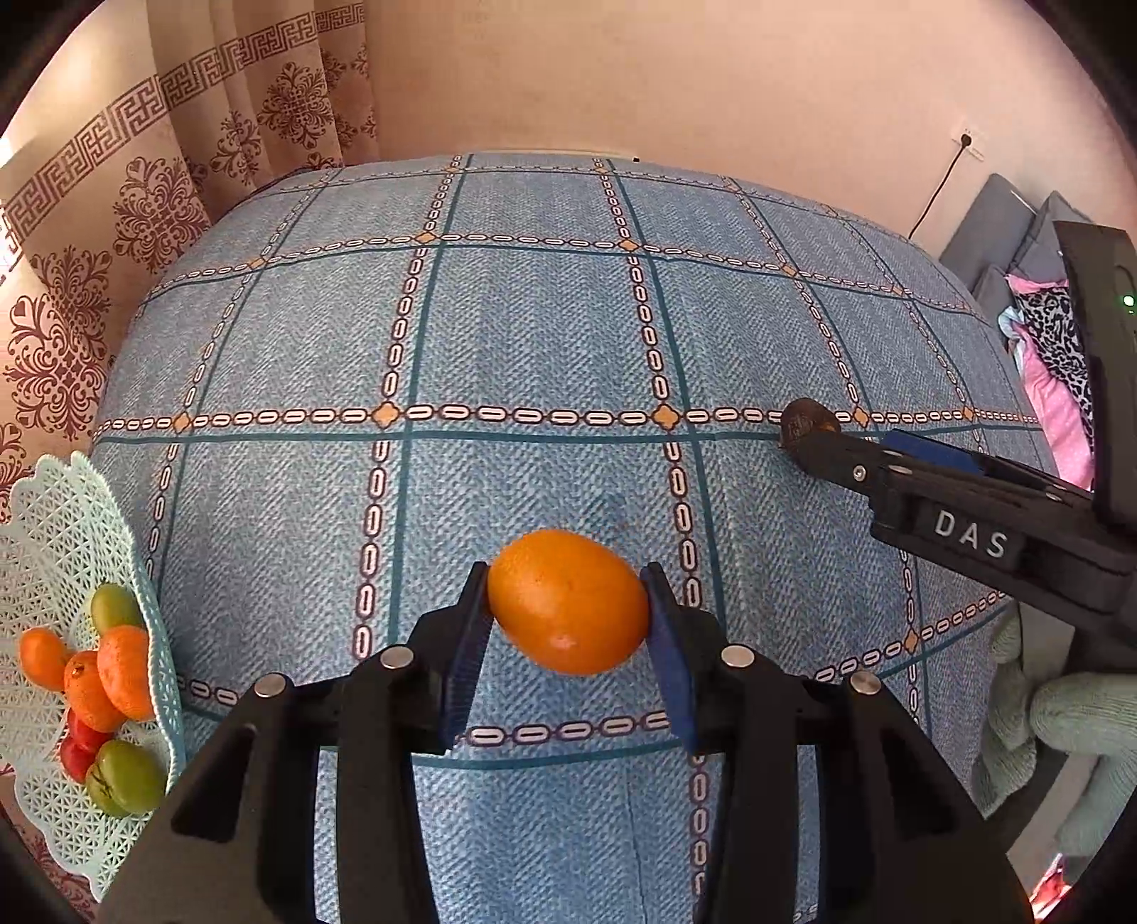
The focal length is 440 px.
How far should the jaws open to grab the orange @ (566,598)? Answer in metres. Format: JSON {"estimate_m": 0.042}
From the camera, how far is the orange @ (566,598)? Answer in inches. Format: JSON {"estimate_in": 3.9}
